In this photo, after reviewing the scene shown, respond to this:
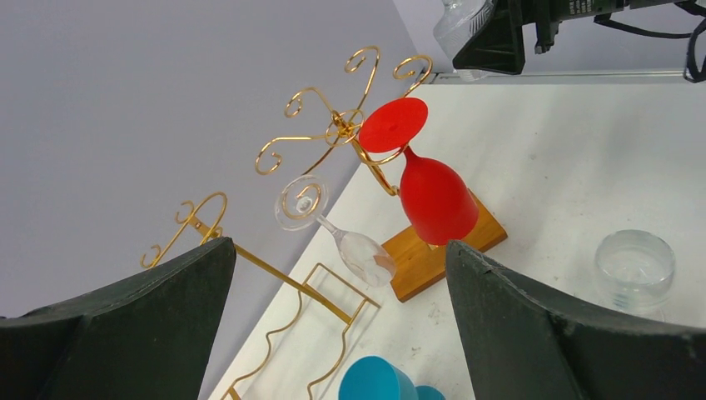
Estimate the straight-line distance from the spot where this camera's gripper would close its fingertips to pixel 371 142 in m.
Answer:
0.225

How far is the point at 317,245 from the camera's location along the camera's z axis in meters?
0.817

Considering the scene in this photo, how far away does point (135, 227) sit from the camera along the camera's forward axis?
22.76 inches

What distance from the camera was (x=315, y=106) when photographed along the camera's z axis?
0.777 m

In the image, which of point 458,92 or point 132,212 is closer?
point 132,212

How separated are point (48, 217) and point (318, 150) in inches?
19.26

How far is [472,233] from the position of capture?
61.1 centimetres

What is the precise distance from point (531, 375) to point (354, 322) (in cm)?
61.2

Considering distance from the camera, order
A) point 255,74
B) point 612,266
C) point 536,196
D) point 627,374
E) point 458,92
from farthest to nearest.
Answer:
point 458,92 > point 255,74 > point 536,196 > point 612,266 > point 627,374

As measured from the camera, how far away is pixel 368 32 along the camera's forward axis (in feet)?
2.725

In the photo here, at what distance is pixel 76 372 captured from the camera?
0.214 ft

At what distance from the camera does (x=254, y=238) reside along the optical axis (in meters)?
0.745

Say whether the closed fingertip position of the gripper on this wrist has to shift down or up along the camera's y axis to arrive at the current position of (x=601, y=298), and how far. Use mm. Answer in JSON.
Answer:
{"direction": "down", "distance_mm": 110}

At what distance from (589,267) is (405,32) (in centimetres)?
70.0

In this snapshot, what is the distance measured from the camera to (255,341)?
758 millimetres

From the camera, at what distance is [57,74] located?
472 mm

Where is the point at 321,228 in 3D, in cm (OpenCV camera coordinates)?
(-6.8, 5.6, 83.9)

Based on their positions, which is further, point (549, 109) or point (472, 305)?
point (549, 109)

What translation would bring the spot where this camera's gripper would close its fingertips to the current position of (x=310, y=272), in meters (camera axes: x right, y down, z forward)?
(-0.079, 0.127, 0.612)

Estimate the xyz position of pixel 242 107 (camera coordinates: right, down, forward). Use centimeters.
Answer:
(-19.9, -17.8, 66.2)

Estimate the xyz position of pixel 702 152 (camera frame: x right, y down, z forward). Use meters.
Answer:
(0.505, -0.075, 0.512)

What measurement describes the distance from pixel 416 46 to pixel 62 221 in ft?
2.797

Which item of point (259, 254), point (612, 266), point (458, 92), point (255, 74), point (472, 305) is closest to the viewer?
point (472, 305)

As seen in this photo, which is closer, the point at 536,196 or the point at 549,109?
the point at 536,196

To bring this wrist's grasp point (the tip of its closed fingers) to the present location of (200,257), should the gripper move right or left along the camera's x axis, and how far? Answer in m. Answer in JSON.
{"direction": "left", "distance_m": 0.044}

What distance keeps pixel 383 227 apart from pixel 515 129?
32.4cm

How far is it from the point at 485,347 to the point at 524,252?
0.523 m
